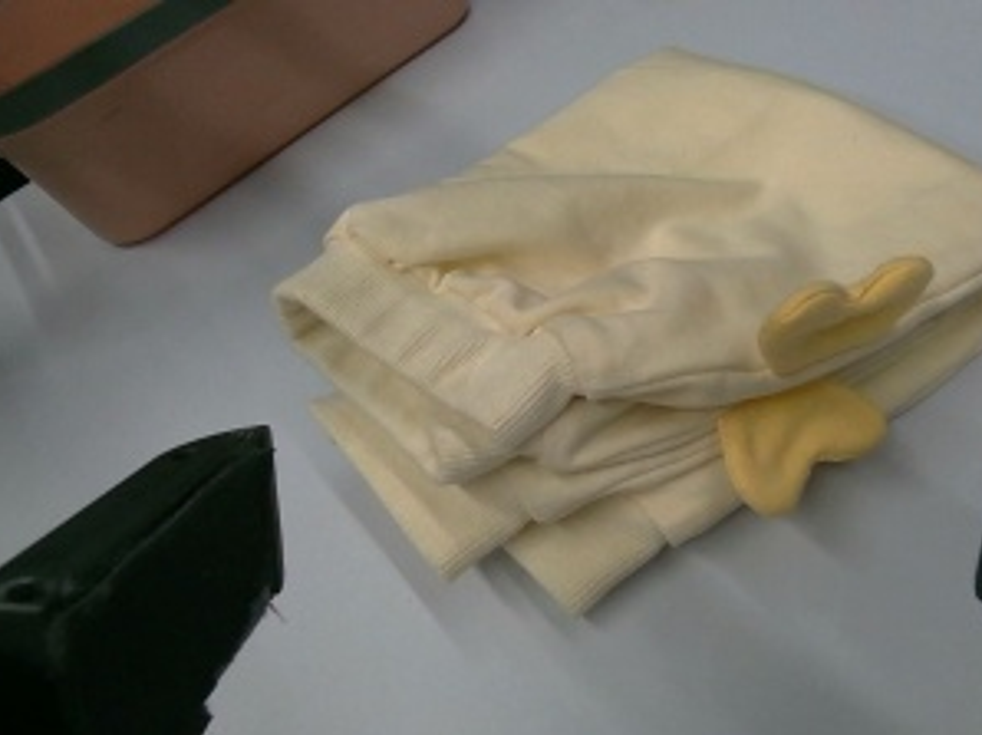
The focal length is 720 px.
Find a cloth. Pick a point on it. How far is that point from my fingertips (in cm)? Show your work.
Where the fingertips would meet: pixel (611, 450), depth ≈ 11.2 cm
Cloth: pixel (565, 314), depth ≈ 18.0 cm
Forward = object depth - fingertip depth = 18.0 - 11.2 = 6.8 cm
Right of the fingertips ≈ -0.6 cm
Down from the fingertips ≈ -2.9 cm
Straight-line distance = sqrt(forward^2 + right^2 + down^2) = sqrt(6.8^2 + (-0.6)^2 + (-2.9)^2) = 7.4 cm
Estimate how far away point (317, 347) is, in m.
0.211
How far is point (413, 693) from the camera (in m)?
0.200
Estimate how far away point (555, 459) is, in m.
0.184
